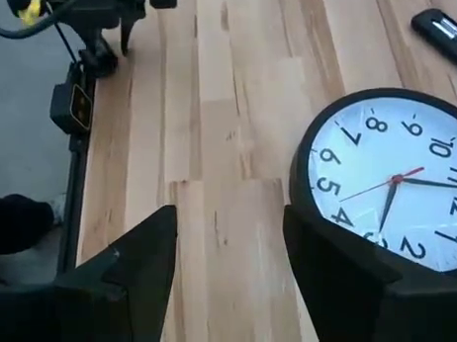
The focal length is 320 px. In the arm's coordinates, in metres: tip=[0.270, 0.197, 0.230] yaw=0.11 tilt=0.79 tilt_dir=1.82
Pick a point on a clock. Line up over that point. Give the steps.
Clock: at (404, 174)
Where the gripper would land: (244, 277)
Gap right in the image ≈ 0.168 m
Gap up in the image ≈ 0.096 m
Image right, in the arm's axes = (cos(yaw), sin(yaw)) = (cos(0.11), sin(0.11)) = (0.994, 0.110)
Image up, in the arm's axes = (-sin(yaw), cos(yaw)) = (-0.110, 0.994)
Move = gap right × image right + gap up × image up = 0.168 × (0.994, 0.110) + 0.096 × (-0.110, 0.994) = (0.156, 0.114) m
New position = tip + move = (0.270, 0.197) + (0.156, 0.114) = (0.426, 0.311) m
Length of the move = √(0.156² + 0.114²) = 0.193 m
Lined up before the move (within 0.02 m)? 0.193 ≥ 0.02, so no
